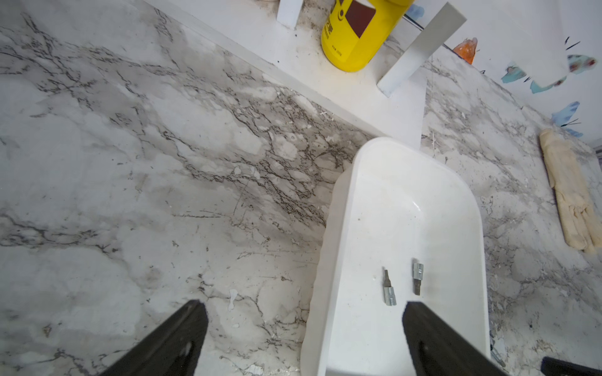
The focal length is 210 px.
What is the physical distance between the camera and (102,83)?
0.629 feet

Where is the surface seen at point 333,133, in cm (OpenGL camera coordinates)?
(3.8, 7.0, -27.0)

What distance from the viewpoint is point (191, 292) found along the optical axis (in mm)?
176

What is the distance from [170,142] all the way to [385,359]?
0.297m

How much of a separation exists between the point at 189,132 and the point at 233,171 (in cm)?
5.5

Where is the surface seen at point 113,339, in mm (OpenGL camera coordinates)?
(-138, -101, -153)

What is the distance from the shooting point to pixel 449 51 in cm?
42.8

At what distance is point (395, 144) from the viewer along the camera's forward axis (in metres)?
0.211

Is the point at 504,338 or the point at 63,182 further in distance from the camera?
the point at 504,338

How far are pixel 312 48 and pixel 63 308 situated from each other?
1.089 ft

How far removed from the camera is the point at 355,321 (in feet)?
0.713

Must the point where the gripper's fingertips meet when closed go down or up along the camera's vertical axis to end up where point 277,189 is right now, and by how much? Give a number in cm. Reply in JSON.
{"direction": "up", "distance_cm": 5.2}

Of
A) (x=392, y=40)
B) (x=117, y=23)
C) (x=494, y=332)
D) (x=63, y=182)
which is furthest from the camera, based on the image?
(x=392, y=40)

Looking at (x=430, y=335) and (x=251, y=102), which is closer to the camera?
(x=430, y=335)

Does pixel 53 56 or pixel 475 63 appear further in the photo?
pixel 475 63

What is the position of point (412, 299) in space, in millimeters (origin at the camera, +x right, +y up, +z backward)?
(127, -117, -246)

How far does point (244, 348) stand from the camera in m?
0.179

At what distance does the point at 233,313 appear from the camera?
0.183 metres

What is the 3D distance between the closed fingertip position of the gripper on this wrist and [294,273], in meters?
0.118

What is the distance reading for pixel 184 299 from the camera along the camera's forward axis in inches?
6.83

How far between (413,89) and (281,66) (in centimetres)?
21.3

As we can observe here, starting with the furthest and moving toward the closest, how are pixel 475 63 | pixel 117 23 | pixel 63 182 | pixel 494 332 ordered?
pixel 475 63, pixel 494 332, pixel 117 23, pixel 63 182

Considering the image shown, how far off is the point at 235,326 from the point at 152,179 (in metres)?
0.141

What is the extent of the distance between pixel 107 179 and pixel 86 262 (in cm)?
6.2

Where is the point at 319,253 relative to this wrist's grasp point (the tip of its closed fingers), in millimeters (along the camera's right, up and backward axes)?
(17, -10, -129)

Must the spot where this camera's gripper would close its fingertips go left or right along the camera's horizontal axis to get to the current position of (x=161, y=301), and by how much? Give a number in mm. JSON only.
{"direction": "left", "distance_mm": 114}

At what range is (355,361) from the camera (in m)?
0.208
